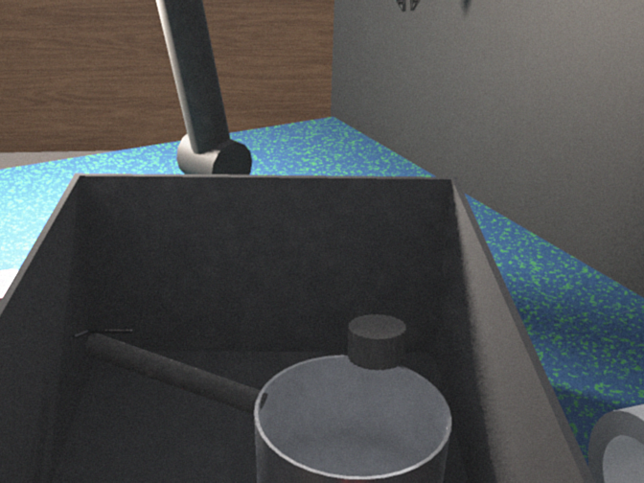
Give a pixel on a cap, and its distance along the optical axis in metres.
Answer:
[377,342], 0.785 metres

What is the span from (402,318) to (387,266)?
0.229 feet

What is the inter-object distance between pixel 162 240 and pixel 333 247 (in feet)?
0.605

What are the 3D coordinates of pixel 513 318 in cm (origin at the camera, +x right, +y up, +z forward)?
(14.5, -5.9, 65.9)

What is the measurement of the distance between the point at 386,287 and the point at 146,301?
26.9 centimetres

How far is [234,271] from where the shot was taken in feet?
3.096

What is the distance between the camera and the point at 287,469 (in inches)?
27.31

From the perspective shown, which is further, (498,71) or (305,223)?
(498,71)

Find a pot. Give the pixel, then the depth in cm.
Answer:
(320,416), 84.4 cm

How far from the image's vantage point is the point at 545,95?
1.216 m

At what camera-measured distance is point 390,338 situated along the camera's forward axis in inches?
30.95

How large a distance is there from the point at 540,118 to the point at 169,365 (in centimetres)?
70.4

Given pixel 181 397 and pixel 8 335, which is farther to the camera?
pixel 181 397

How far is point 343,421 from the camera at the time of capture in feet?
2.796

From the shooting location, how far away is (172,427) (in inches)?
34.08

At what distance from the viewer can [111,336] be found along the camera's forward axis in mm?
976

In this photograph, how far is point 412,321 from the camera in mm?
980

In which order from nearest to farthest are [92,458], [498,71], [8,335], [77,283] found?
[8,335] < [92,458] < [77,283] < [498,71]

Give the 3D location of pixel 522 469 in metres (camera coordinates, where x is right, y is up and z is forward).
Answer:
(0.145, -0.165, 0.628)
